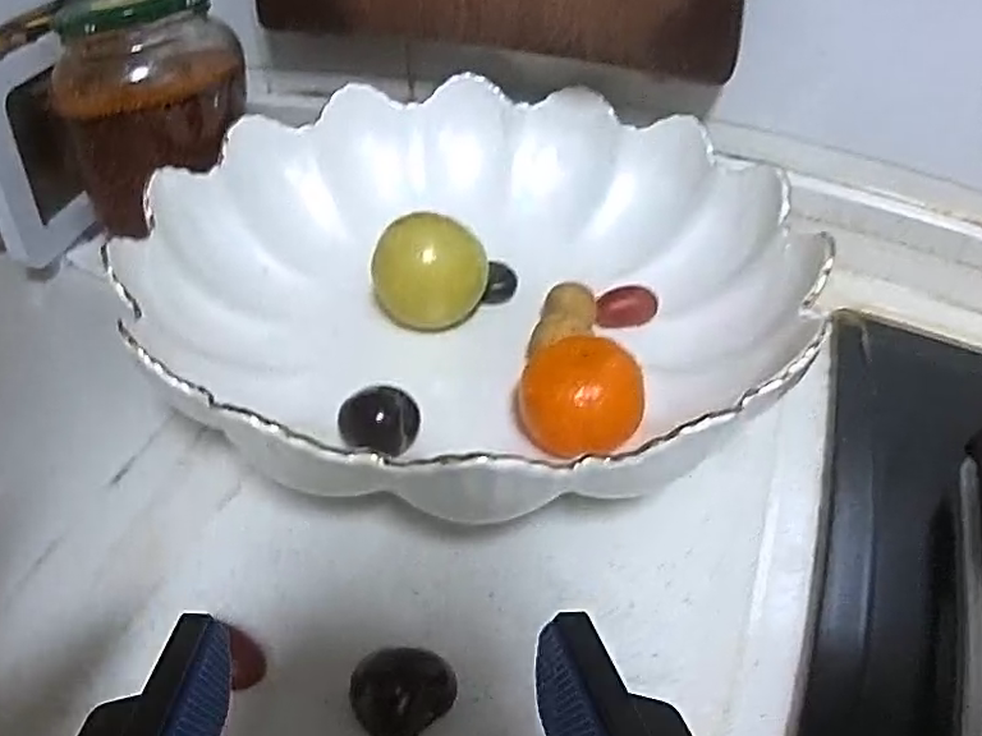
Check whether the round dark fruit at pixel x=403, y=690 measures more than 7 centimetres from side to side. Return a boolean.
false

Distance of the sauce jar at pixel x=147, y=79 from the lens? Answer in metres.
0.337

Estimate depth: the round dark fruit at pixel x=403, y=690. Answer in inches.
8.0

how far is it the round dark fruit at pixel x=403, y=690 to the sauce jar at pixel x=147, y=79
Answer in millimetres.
293

